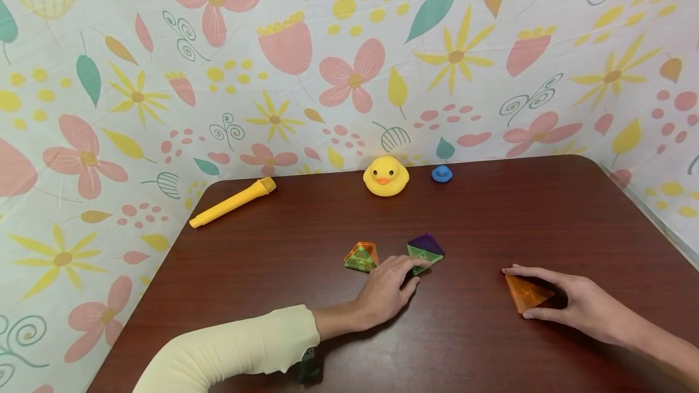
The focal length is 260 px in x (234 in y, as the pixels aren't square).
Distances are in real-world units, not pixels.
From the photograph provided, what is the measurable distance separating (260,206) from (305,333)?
1.337ft

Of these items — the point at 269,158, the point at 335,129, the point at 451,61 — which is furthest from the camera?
the point at 269,158

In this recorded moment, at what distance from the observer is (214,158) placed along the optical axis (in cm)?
71.1

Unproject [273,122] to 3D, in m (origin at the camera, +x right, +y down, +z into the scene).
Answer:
(-0.144, -0.181, 0.565)

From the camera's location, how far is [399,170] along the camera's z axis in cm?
59.2

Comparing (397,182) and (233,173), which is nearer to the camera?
(397,182)

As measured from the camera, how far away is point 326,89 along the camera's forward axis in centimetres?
49.4

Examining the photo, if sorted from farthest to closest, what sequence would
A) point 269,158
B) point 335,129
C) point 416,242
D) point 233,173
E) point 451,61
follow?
point 233,173 > point 269,158 > point 335,129 > point 416,242 > point 451,61

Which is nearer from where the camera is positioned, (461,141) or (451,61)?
(451,61)

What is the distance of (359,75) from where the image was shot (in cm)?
47.4

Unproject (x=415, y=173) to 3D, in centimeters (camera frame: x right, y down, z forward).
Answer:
(19.8, -6.7, 68.0)

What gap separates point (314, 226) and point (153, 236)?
35.9 cm

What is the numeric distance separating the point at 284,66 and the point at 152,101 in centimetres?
32.5

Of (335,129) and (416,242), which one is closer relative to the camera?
(416,242)

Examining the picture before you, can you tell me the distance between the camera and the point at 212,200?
0.742 m

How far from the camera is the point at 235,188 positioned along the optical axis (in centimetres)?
80.3

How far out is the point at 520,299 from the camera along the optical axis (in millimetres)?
417

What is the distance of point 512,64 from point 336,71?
29.2cm

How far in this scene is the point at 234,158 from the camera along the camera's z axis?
2.283 feet

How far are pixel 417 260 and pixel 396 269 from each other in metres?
0.050

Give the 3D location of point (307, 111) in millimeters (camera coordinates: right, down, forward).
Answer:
(-66, -196, 537)

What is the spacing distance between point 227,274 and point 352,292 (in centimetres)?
26.9

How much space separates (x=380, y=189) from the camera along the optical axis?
60.3 cm
